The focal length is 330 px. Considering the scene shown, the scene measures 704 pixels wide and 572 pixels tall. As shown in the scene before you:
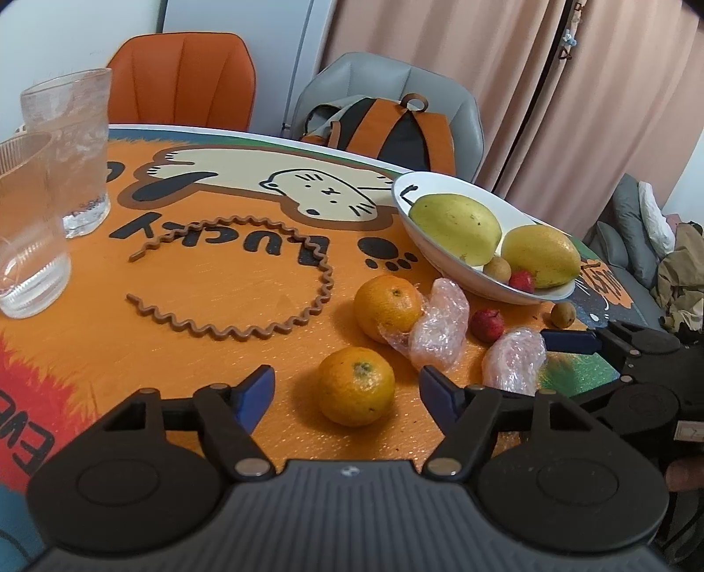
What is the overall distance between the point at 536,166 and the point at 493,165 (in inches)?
9.85

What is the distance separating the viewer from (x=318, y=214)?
298 millimetres

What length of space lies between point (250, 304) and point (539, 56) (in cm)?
164.6

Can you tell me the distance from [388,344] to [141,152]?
0.369 m

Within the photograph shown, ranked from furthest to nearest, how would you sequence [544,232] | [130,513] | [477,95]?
[477,95], [544,232], [130,513]

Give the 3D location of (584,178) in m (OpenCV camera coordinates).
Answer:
(1.347, -0.649, 1.428)

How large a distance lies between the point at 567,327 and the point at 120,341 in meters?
0.375

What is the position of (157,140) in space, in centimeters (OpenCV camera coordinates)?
(-25.9, -20.6, 35.4)

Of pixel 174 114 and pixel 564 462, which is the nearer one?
pixel 564 462

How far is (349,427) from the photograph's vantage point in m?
0.157

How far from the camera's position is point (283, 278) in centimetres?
22.3

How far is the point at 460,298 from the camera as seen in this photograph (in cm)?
21.4

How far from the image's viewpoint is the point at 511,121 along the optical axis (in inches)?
49.82

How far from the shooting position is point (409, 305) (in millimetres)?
184

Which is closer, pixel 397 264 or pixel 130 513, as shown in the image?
pixel 130 513

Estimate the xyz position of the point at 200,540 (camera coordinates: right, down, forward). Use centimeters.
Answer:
(-2.4, 4.0, 3.7)

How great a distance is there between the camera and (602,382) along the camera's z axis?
0.230 meters

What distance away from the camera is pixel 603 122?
3.851ft

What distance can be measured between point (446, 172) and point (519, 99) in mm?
1016

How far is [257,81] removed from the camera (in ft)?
2.725

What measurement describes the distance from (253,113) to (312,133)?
389mm

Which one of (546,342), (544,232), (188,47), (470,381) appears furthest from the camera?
(188,47)

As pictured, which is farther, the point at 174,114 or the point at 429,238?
the point at 174,114
